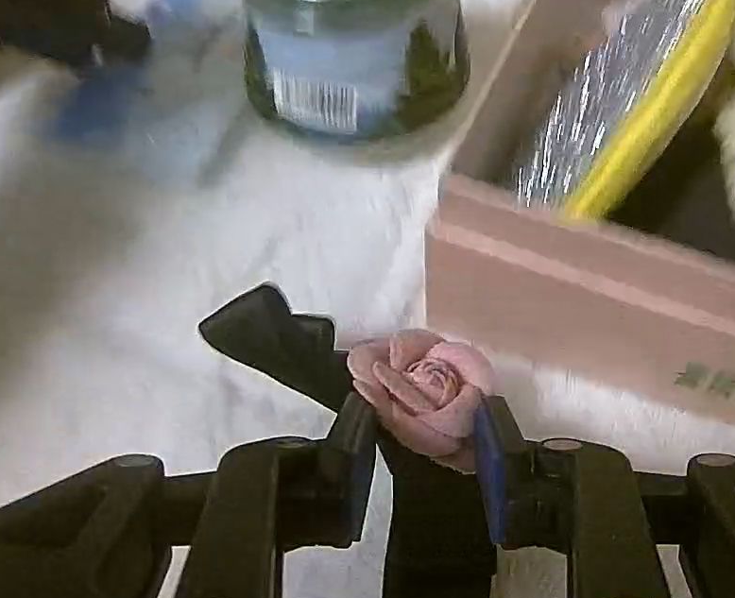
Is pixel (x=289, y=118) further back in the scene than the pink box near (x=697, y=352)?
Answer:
Yes.
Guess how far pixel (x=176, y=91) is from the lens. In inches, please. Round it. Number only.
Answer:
11
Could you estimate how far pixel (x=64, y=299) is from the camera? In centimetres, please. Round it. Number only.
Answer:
23
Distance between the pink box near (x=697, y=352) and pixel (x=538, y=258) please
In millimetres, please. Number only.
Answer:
47
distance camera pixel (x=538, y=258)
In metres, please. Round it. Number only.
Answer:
0.16
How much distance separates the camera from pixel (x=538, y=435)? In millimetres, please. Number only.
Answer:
187
